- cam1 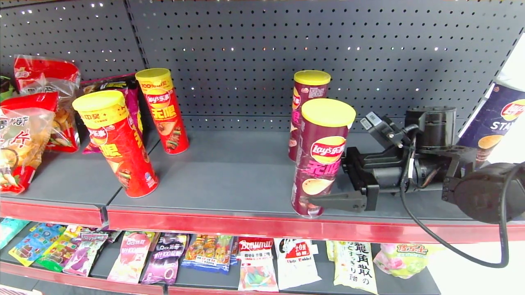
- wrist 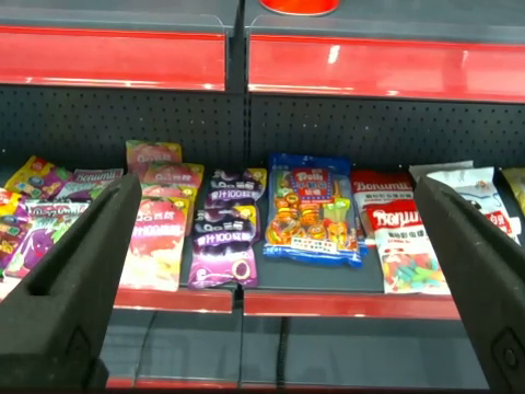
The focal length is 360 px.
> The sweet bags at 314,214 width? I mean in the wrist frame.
5.9 inches
